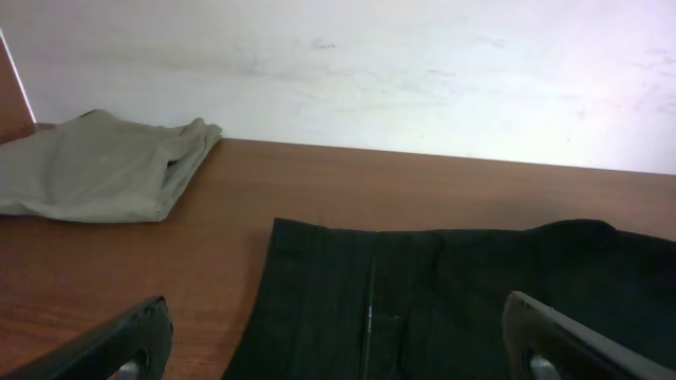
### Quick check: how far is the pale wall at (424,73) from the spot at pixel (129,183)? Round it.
46 cm.

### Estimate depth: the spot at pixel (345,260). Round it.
36 cm.

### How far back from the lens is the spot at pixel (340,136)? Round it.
62 cm.

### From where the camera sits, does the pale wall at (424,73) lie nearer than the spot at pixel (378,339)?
No.

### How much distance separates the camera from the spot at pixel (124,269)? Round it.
33 cm.

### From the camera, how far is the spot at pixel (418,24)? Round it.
53 cm.

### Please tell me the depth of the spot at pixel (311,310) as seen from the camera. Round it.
30 cm.

